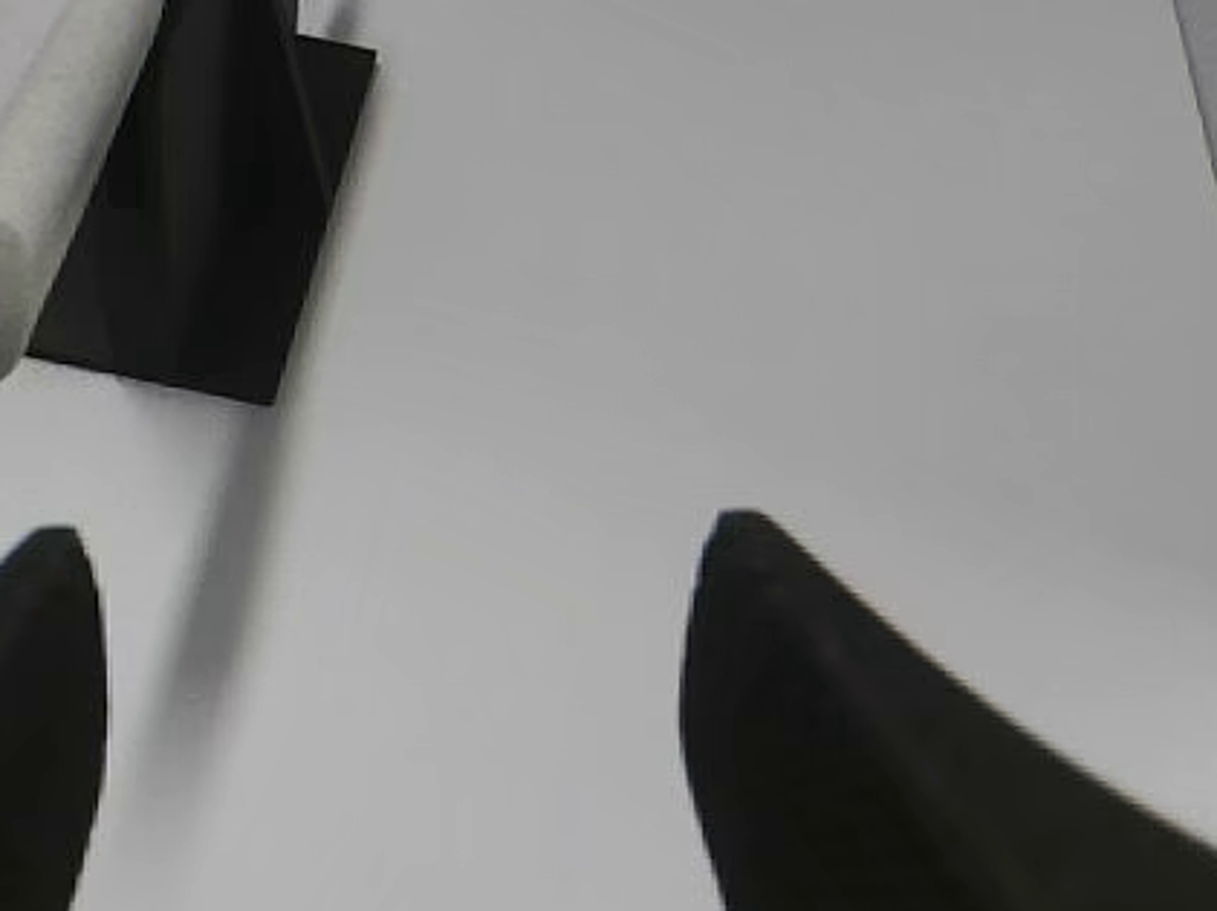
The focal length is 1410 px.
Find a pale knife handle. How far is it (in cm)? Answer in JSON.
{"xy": [13, 227], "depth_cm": 25.4}
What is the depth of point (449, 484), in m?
0.403
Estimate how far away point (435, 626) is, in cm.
37.6
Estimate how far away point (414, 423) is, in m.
0.414
